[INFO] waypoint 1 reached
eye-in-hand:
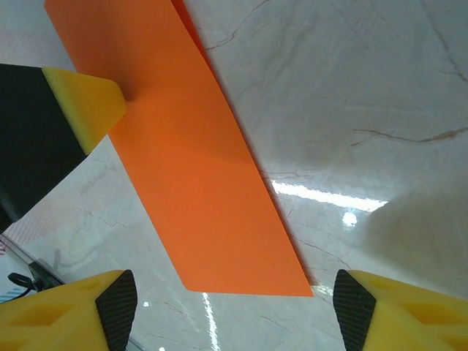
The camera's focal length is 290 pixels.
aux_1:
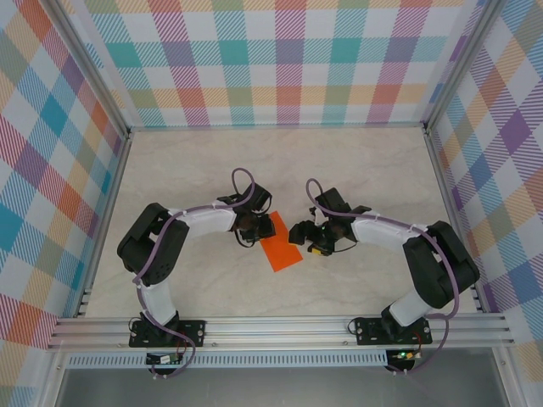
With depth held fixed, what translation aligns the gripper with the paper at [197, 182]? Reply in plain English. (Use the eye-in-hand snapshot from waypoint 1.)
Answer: I'd say 18 mm left and 6 mm up.
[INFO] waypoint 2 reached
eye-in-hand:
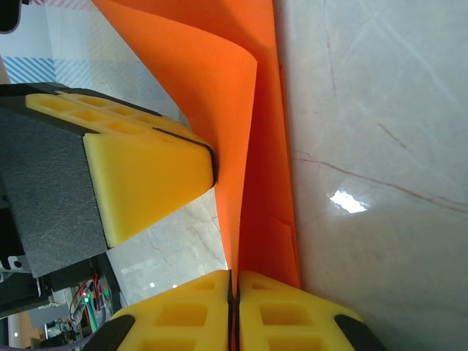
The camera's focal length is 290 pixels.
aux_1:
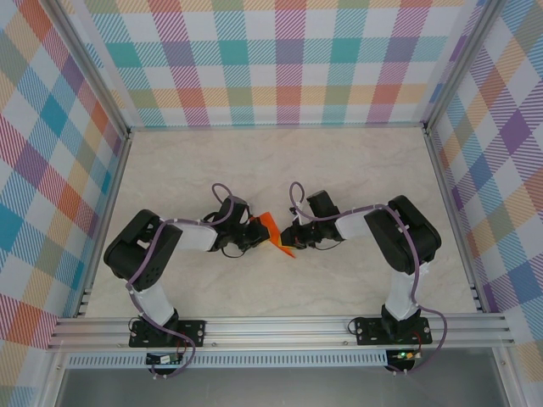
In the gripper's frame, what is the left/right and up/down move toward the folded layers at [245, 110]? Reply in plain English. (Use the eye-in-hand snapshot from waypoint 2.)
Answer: About 2 mm right and 55 mm up.
